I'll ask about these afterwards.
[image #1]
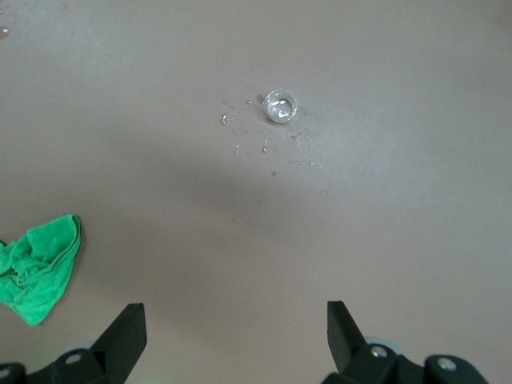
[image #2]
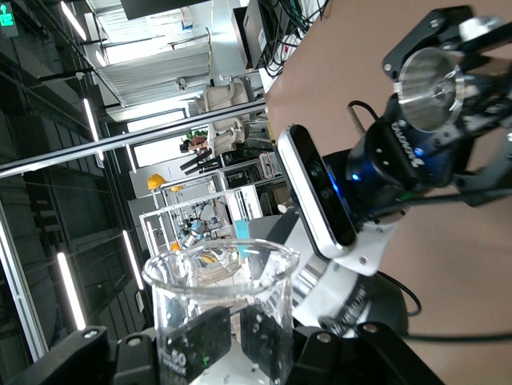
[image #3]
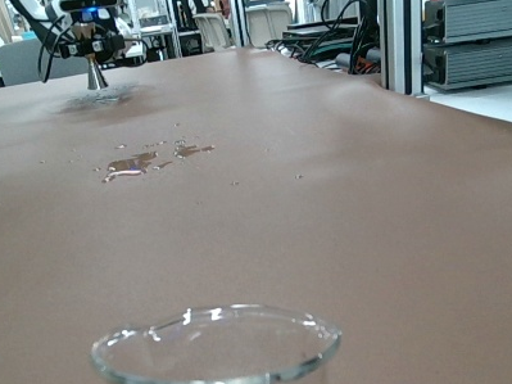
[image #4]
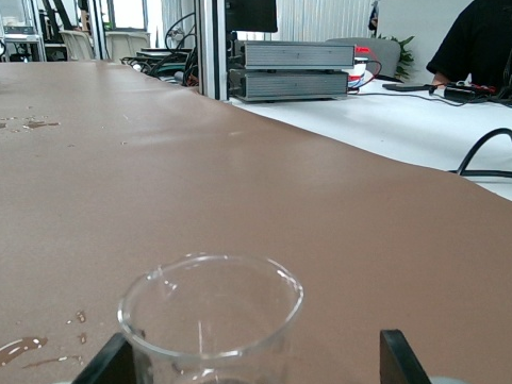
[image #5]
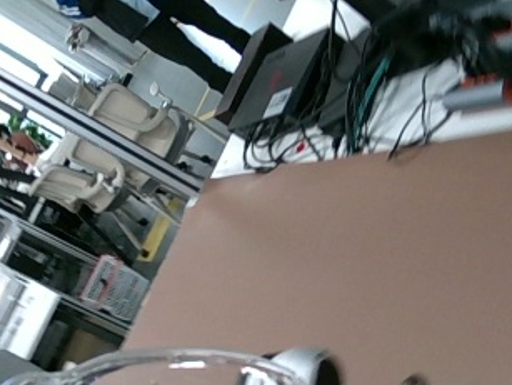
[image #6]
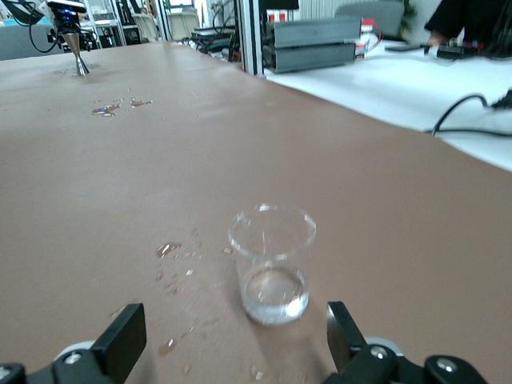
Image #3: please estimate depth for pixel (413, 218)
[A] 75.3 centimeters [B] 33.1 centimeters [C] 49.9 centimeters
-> B
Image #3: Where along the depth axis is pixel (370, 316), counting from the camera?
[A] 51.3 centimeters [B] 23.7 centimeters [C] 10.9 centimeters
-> B
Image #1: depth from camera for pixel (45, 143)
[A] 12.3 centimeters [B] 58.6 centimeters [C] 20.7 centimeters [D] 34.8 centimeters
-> B
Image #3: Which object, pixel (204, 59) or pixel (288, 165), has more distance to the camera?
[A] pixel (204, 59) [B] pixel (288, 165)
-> A
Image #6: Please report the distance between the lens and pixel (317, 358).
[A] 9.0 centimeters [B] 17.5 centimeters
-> B
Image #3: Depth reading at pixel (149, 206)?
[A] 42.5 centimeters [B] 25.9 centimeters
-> A
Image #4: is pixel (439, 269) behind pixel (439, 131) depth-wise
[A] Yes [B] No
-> B
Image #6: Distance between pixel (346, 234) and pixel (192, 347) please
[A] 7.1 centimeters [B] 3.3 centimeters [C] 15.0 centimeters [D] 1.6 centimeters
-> C
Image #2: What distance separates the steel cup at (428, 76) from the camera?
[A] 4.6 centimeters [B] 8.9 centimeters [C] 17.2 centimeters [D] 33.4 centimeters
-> C
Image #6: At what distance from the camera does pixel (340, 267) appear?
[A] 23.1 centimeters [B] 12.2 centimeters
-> A
